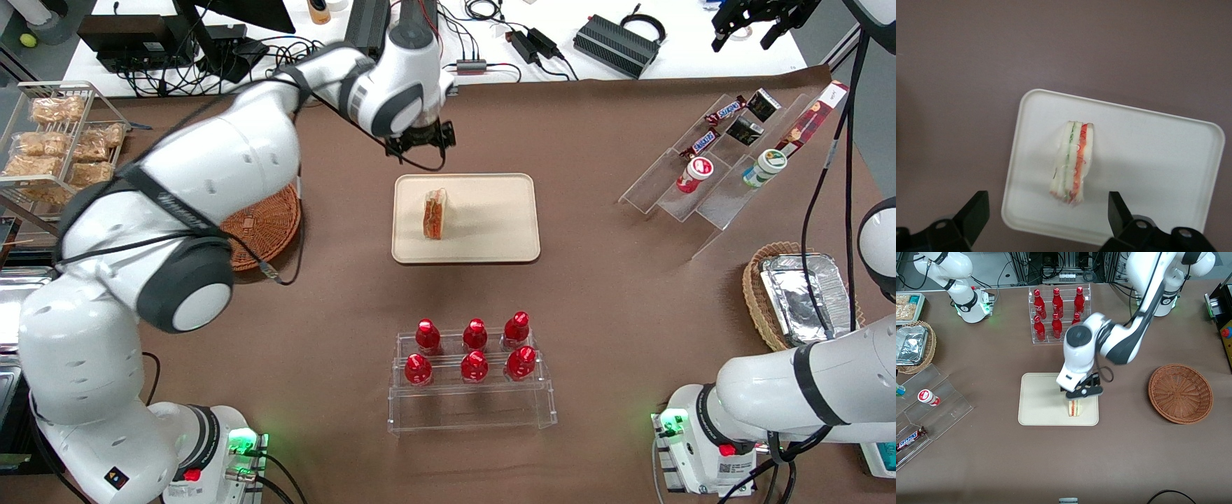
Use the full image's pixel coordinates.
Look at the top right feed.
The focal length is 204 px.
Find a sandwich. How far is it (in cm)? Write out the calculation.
Position in the image: (1074, 162)
Edges: (1056, 158), (1090, 165)
Apparent size = √((1090 − 1056)² + (165 − 158)²) = 35 px
True size ≈ 5.9 cm
Distance from the camera = focal length × true size / apparent size = 204 × 5.9 / 35 = 34.4 cm
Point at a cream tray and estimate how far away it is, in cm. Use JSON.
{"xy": [1148, 157], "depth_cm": 38.2}
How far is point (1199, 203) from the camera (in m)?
0.386
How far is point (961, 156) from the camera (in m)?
0.385
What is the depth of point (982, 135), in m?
0.383
